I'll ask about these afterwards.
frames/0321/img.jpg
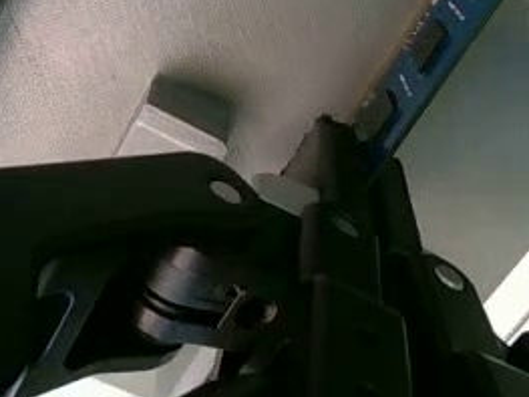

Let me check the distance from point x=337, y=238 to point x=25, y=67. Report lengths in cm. 7.4
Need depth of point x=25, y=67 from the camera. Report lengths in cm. 15.4
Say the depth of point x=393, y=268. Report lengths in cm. 12.5
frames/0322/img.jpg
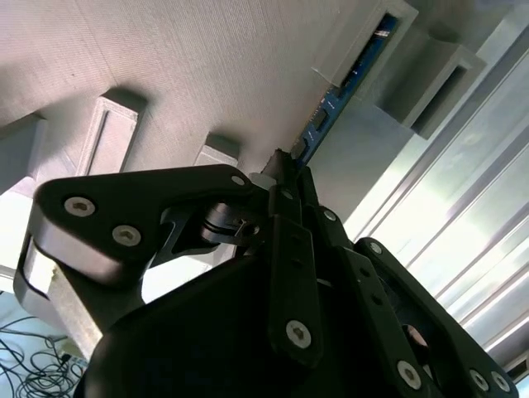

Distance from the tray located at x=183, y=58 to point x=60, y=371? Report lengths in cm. 171.5
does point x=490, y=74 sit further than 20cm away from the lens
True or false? false
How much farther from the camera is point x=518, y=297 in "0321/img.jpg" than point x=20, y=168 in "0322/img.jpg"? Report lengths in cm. 3.9
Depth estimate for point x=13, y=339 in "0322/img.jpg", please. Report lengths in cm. 129.5
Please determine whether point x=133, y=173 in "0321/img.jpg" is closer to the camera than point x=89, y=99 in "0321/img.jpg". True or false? true
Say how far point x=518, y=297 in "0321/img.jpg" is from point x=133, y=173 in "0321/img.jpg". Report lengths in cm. 11.5
